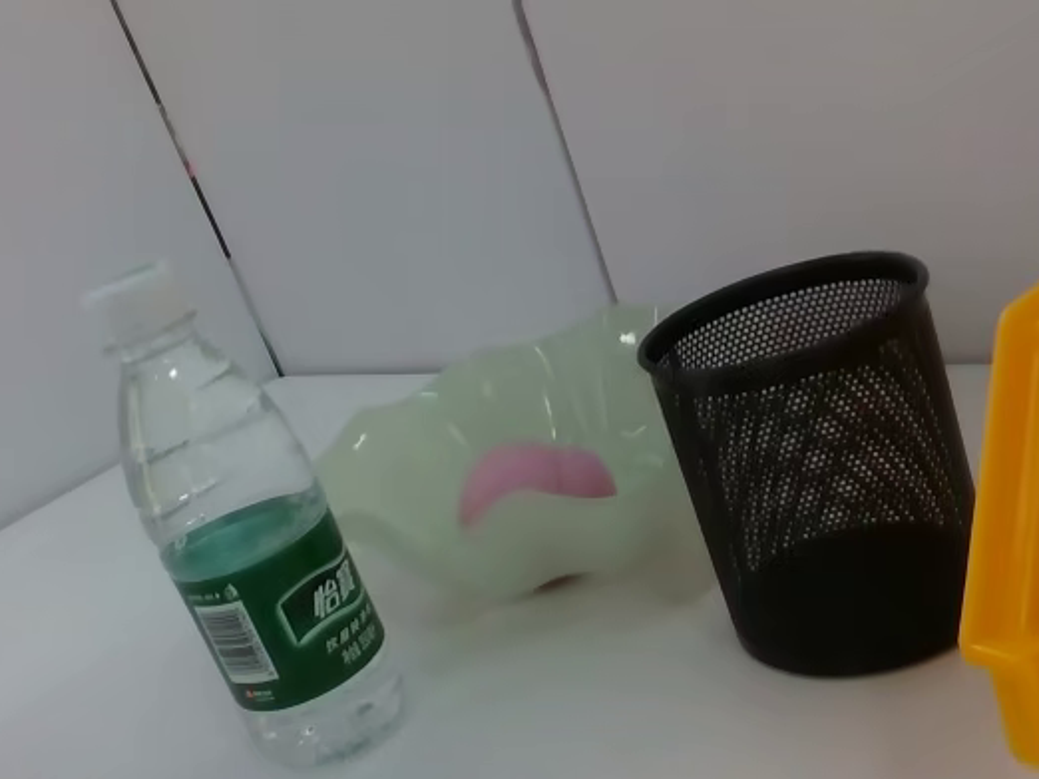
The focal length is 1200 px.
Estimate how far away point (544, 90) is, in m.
0.633
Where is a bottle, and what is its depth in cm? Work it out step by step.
Pixel: (225, 489)
Opposite edges: (120, 279), (355, 751)
Size in pixels = √((355 − 120)² + (751 − 279)²) = 527 px
Actual size ≈ 17.7 cm
Distance = focal length × actual size ÷ size in pixels = 1200 × 17.7 ÷ 527 = 40.3 cm
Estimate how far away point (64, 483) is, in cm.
91.1
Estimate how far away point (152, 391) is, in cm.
38.7
